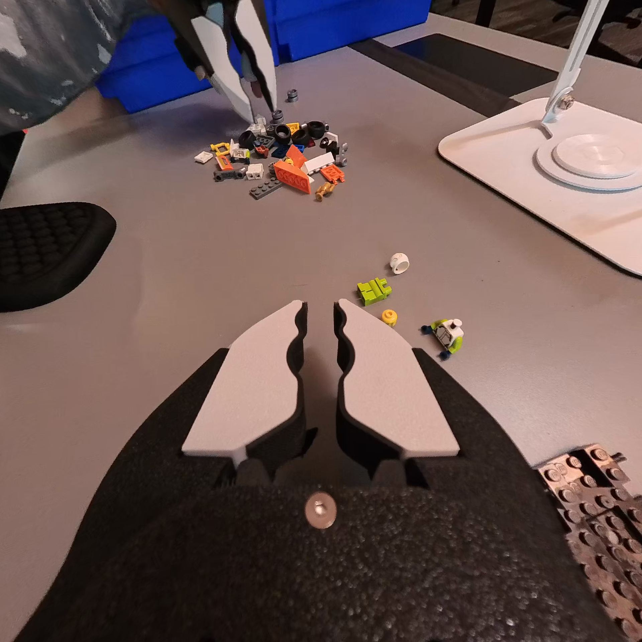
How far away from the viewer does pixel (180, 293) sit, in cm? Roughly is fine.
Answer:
The camera sees pixel (180, 293) at a depth of 22 cm.
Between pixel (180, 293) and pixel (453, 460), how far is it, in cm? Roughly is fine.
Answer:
Going straight from pixel (453, 460) to pixel (180, 293) covers 22 cm.
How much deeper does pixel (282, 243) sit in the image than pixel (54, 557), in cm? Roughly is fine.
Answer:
Pixel (282, 243) sits deeper in the scene than pixel (54, 557), by 10 cm.
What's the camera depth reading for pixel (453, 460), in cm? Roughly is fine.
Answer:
Pixel (453, 460) is at a depth of 6 cm.
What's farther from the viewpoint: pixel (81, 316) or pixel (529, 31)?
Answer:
Of pixel (81, 316) and pixel (529, 31), the one with the larger depth is pixel (529, 31).
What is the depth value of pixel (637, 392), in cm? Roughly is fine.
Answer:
Seen from the camera, pixel (637, 392) lies at a depth of 14 cm.
